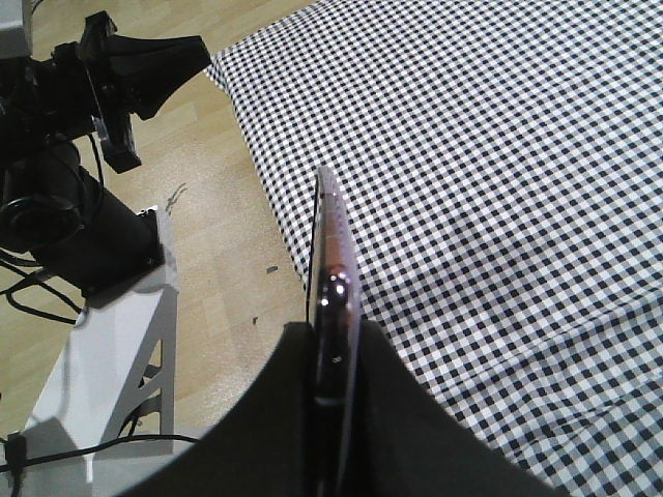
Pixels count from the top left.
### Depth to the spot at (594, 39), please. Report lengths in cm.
Somewhere near 88.8 centimeters.

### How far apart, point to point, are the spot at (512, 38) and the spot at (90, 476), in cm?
My estimate is 93.1 centimeters.

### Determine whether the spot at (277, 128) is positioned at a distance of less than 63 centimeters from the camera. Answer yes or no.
no

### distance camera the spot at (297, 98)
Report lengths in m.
Around 1.039 meters.

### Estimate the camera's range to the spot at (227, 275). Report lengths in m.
1.506 meters from the camera.

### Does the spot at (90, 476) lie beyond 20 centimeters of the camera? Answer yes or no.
yes

